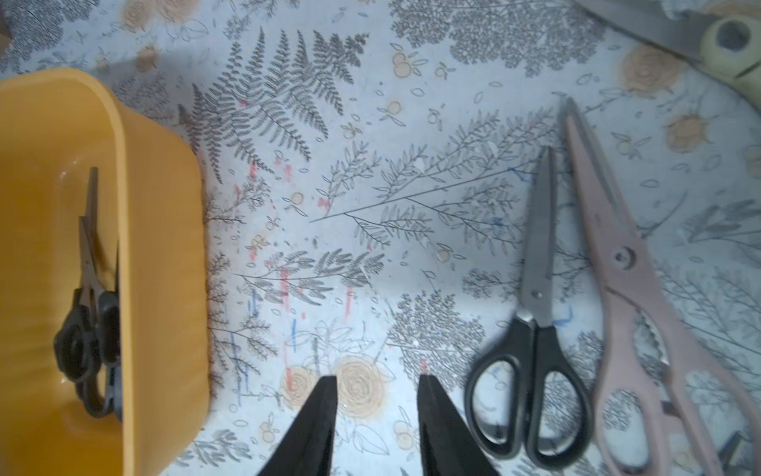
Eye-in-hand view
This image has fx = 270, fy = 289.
<question>Estimate how far the tray at [165, 247] sits to the left or right of the gripper tips.</question>
<answer>5.0 inches left, roughly.</answer>
<question>would 1 inch of forward travel leave the gripper short of the tray at [165, 247]</question>
<answer>yes</answer>
